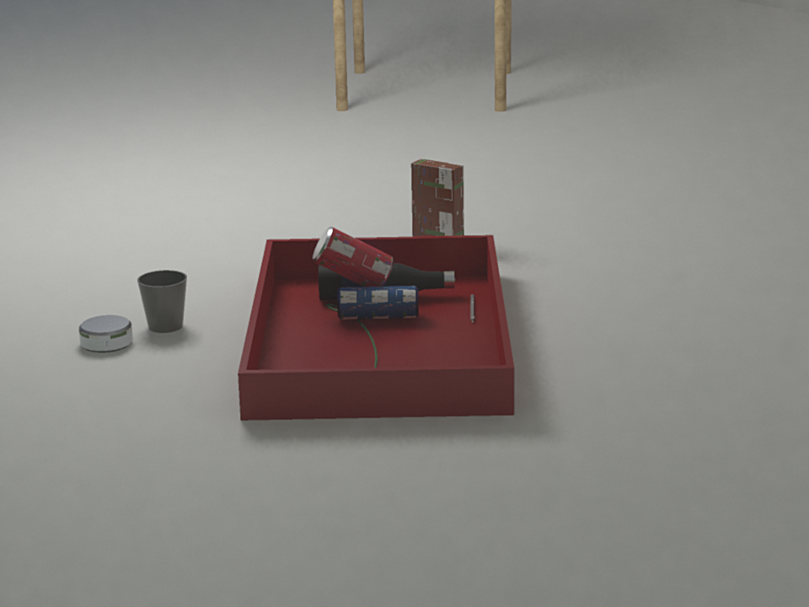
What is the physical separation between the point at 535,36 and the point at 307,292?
2096mm

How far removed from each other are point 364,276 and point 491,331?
0.765ft

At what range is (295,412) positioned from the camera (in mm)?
2564

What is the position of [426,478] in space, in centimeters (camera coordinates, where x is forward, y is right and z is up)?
(238.2, 3.0, -23.7)

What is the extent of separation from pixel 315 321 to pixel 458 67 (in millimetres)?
1830

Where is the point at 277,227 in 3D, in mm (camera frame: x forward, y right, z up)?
(3402, -245, 148)

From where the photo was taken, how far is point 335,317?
2.940 meters

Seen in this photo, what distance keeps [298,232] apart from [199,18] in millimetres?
2076

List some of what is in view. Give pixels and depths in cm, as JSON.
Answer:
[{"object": "cup", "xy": [163, 299], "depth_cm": 286.7}]

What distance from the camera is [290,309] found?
297.7cm

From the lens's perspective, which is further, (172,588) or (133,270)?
(133,270)

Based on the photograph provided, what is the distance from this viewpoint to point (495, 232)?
3.348 metres

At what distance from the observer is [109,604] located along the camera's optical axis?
208.8cm

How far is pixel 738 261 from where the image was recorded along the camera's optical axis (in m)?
3.167

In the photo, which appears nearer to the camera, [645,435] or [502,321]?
[645,435]

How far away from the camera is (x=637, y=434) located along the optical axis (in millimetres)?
2498

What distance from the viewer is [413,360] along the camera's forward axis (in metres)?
2.760

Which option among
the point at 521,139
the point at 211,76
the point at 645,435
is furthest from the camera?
the point at 211,76
